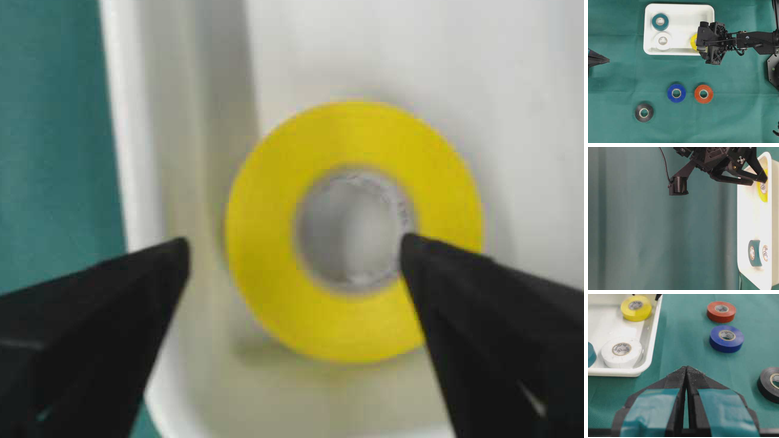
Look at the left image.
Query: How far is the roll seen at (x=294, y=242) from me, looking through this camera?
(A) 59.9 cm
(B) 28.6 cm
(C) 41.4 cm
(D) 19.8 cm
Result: D
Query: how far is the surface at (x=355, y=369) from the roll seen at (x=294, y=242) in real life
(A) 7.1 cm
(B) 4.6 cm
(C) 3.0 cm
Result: B
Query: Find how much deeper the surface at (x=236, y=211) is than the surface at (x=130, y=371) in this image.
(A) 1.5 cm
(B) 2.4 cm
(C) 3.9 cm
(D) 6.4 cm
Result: D
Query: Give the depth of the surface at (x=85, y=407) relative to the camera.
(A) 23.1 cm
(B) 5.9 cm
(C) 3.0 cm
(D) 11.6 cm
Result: D
